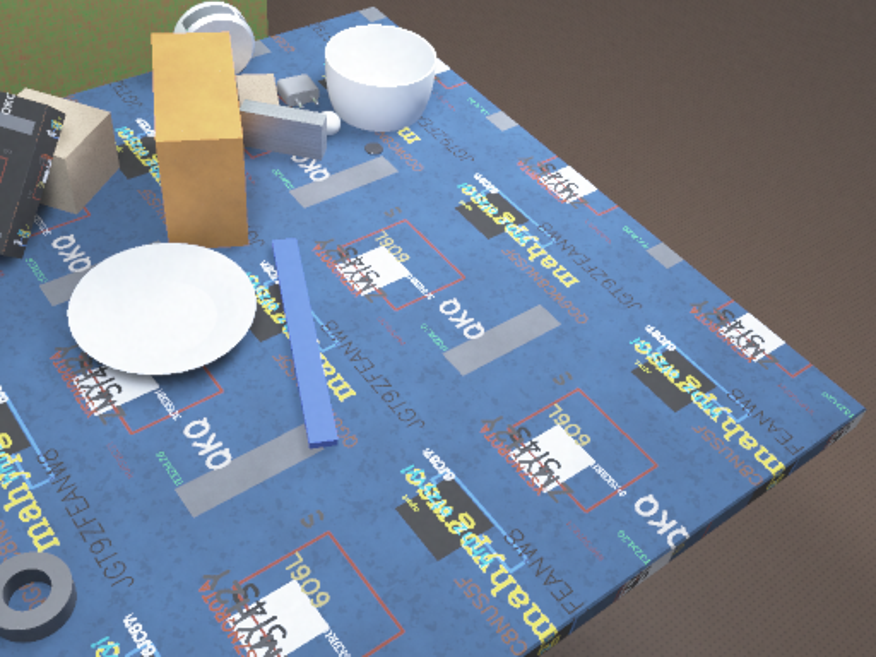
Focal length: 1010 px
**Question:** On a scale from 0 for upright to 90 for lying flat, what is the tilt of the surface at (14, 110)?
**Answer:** 47 degrees

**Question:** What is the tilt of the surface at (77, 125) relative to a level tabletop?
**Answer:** 0 degrees

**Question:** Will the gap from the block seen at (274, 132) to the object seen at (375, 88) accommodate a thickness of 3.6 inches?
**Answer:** no

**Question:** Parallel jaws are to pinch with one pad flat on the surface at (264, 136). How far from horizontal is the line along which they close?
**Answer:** 0 degrees

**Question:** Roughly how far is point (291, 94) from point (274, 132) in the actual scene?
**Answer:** 3.3 inches

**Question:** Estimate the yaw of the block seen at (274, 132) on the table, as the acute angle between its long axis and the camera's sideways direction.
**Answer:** 10 degrees

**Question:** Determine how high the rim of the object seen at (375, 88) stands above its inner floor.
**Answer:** 2.4 inches

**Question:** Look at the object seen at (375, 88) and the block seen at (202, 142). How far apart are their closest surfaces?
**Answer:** 4.3 inches

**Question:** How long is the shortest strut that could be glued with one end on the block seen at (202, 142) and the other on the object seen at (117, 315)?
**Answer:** 0.4 inches

